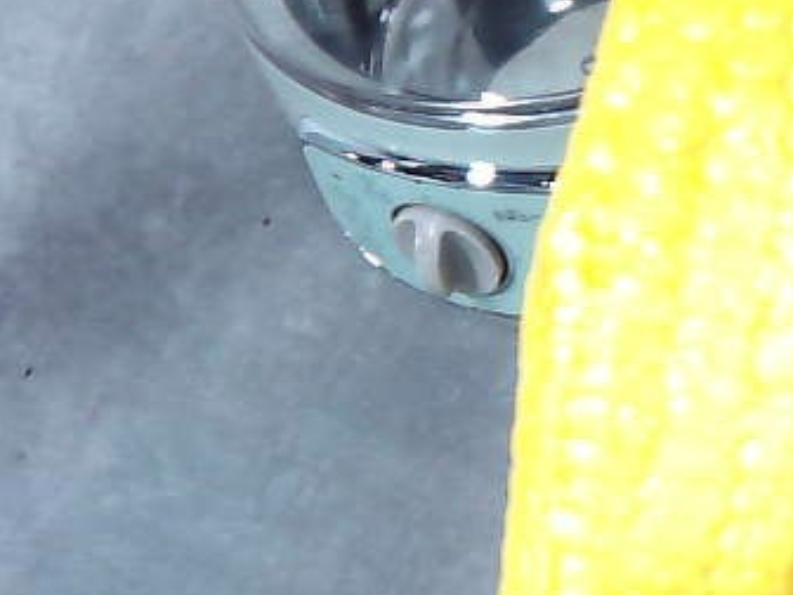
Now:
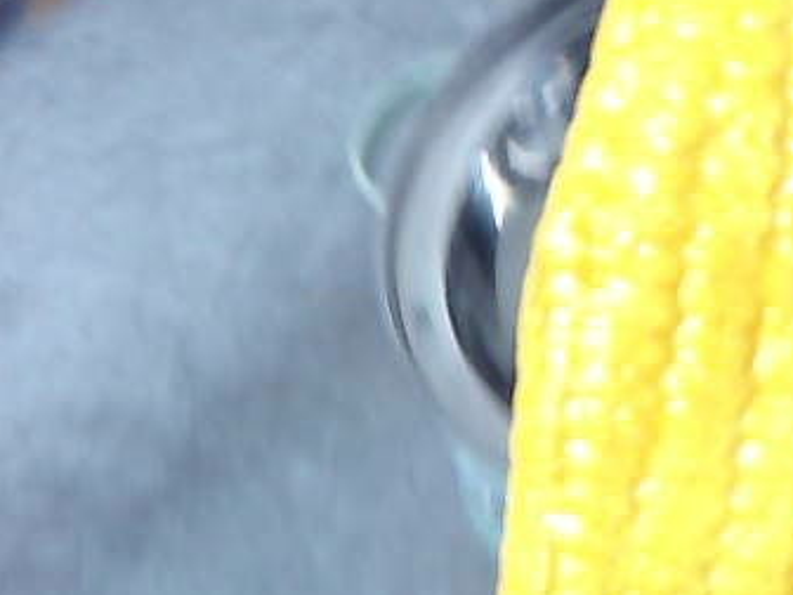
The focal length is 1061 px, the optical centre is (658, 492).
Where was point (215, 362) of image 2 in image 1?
[55, 136]
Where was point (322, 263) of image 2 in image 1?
[155, 33]
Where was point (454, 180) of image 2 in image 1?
out of view
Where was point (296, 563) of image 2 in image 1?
[158, 309]
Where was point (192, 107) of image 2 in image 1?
out of view
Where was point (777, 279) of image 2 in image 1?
moved
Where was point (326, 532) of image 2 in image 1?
[186, 279]
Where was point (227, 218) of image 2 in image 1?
[53, 0]
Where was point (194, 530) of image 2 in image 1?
[51, 290]
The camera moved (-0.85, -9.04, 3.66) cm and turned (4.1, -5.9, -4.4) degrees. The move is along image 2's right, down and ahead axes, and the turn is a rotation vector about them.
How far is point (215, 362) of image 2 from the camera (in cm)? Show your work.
Same point in image 1: (55, 136)
Lens distortion: small
Without the rotation = (55, 136) rotated by (-4.1, 5.9, 4.4) degrees = (227, 196)
Parallax in y = 196 - 362 = -166 px
Pixels from centre = 196 - 492 = -296 px
Depth = (focal length × move down - pixels from centre × move ahead) / parallax = (1061 × (-9.04) - (-296) × 3.66) / (-166) = (-9591.44 - (-1083.36)) / (-166) = -8508.08 / (-166) = 51.3 cm
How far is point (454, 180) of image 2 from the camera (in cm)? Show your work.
Same point in image 1: out of view, so can't triangulate
Estimated depth ≈ 36.5 cm
